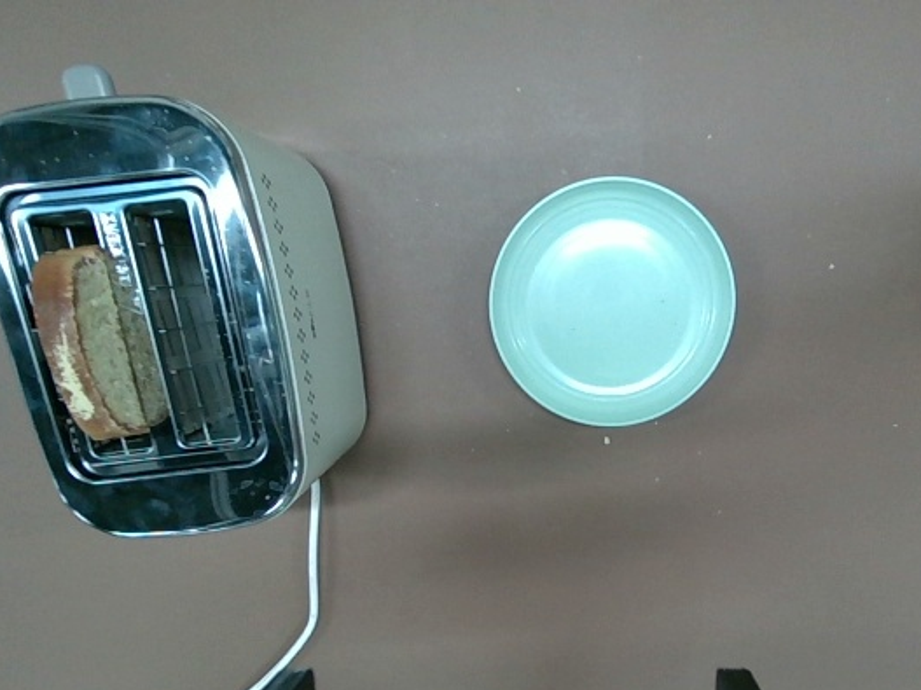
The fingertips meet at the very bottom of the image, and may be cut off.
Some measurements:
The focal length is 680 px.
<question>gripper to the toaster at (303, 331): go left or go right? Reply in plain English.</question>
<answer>With the gripper as reference, the toaster at (303, 331) sits to the left.</answer>
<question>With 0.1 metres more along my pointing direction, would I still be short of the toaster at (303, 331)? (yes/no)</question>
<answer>Yes</answer>
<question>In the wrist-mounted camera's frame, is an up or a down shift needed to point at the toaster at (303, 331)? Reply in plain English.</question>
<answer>In the camera picture, the vertical way to aim at the toaster at (303, 331) is up.</answer>
